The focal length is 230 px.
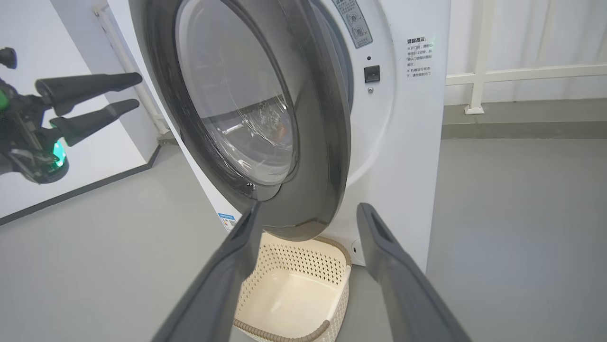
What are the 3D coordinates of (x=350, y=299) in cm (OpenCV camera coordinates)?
(10.2, 28.2, 50.4)

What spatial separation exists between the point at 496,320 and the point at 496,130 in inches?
30.55

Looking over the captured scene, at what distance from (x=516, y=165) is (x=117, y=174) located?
1924mm

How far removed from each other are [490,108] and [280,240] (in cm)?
107.2

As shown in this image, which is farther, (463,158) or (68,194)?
(68,194)

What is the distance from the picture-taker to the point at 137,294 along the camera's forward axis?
649 mm

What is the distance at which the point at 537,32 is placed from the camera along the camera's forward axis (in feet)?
2.638

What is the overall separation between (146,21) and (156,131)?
143.3cm

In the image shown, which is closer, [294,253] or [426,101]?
[426,101]

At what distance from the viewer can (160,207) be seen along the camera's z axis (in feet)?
3.385

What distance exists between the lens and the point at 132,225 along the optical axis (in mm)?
951

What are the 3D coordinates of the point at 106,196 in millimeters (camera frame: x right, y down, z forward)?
(-1118, 142, 1260)

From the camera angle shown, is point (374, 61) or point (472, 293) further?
point (472, 293)

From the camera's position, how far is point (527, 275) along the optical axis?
18.18 inches

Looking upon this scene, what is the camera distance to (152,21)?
0.377 meters

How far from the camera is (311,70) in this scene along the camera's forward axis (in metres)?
0.193

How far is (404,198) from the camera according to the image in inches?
15.70

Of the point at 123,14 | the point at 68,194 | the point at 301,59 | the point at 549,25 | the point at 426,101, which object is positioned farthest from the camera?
the point at 68,194

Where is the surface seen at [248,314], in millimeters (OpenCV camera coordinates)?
(-131, 336, 533)

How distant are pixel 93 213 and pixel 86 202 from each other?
0.669 feet

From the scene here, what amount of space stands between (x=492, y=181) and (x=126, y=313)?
1.148 meters

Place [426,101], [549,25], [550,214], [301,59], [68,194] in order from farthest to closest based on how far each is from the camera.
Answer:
[68,194] → [549,25] → [550,214] → [426,101] → [301,59]

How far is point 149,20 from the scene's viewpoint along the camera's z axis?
37.6 cm
